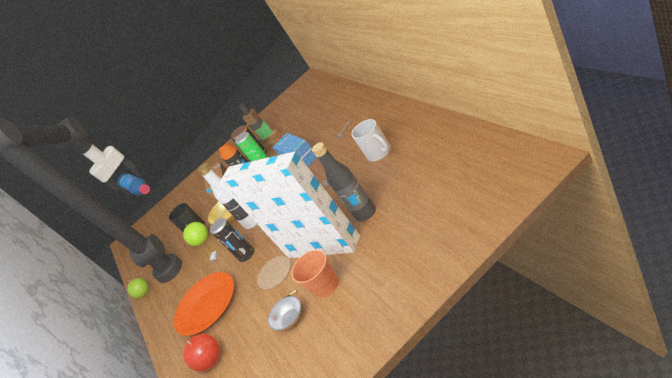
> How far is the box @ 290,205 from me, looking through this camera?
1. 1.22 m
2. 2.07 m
1. 1.22 m
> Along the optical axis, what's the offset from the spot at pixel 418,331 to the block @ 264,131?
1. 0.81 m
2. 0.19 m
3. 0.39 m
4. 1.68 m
1. 0.81 m
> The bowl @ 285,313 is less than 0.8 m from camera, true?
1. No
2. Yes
1. No
